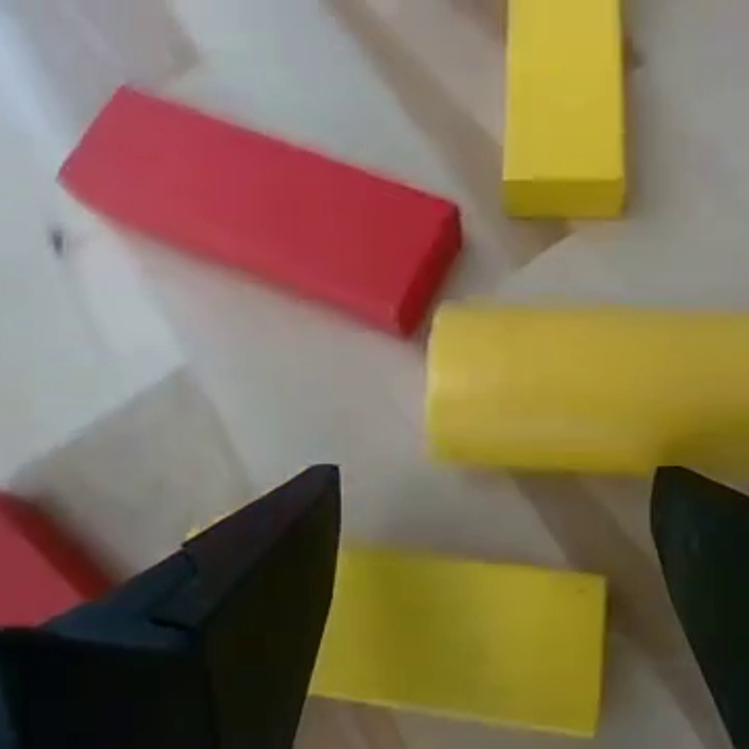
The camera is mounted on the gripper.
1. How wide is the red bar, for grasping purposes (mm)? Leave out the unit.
30
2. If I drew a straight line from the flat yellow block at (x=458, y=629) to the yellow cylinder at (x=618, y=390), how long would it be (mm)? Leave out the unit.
47
